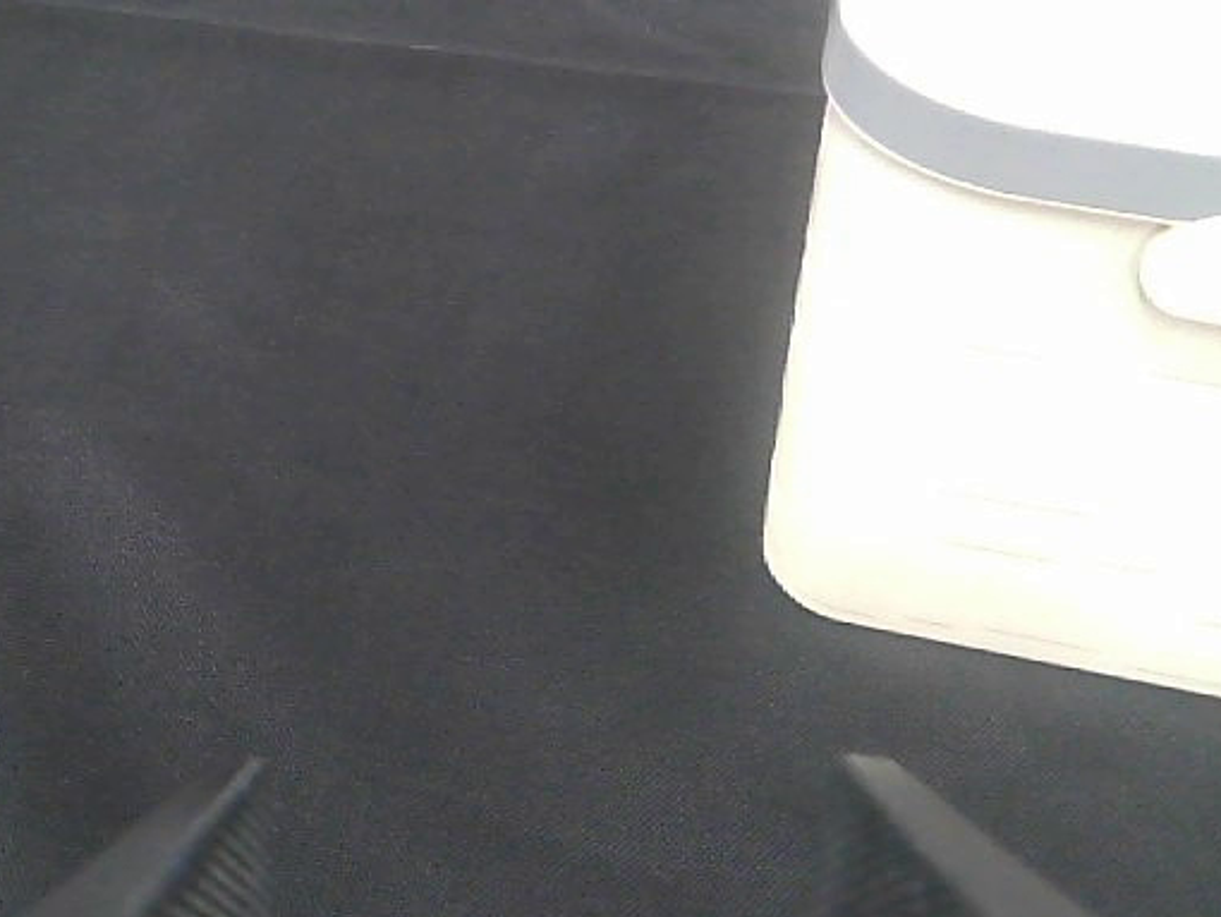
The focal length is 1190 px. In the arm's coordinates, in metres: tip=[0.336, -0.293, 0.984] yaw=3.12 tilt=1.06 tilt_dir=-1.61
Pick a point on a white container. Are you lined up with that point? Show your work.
White container: pixel (1071, 408)
Spot straight below the gripper: below the picture
Offset right in the picture ≈ 0.147 m
Offset up in the picture ≈ 0.176 m
Picture right, in the arm's axes = (cos(yaw), sin(yaw)) = (cos(3.12), sin(3.12)) = (-1.000, 0.022)
Picture up, in the arm's axes = (-sin(yaw), cos(yaw)) = (-0.022, -1.000)
Move = offset right × picture right + offset up × picture up = 0.147 × (-1.000, 0.022) + 0.176 × (-0.022, -1.000) = (-0.151, -0.173) m
Goal = tip + move = (0.336, -0.293) + (-0.151, -0.173) = (0.185, -0.466) m
Length of the move = √((-0.151)² + (-0.173)²) = 0.230 m
Lined up (within 0.02 m)? 0.230 ≥ 0.02, so no
